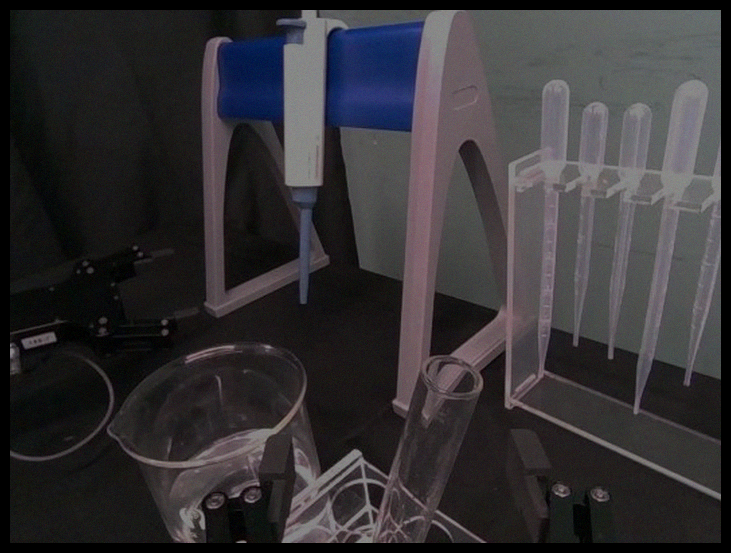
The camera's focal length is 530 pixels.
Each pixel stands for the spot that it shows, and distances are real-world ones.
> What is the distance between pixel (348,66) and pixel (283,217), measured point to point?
About 63.0 cm.
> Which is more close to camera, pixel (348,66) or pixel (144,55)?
Pixel (348,66).
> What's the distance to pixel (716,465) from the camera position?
About 32.8 cm.
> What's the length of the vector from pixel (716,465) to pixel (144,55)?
About 83.2 cm.
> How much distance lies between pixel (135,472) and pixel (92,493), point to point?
About 3.1 cm.
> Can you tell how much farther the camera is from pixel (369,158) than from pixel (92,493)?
About 60.2 cm.
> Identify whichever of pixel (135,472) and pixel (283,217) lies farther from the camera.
Pixel (283,217).
